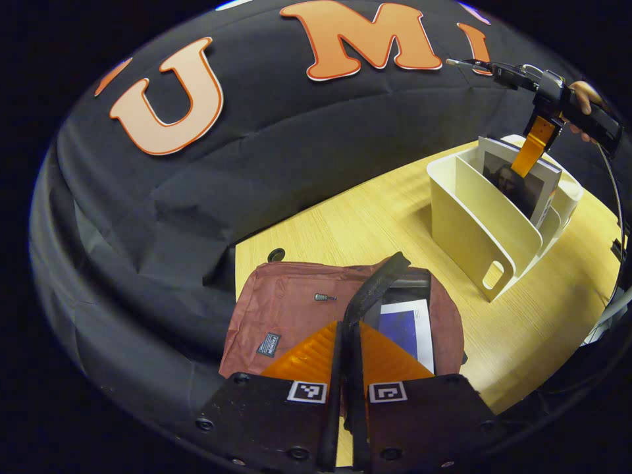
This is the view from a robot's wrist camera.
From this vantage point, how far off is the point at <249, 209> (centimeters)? Roughly 61.0cm.
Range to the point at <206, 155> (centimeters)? 44.1cm or so.
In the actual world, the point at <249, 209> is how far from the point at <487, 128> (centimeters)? roughly 98.9cm
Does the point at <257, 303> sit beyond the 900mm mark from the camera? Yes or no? No.
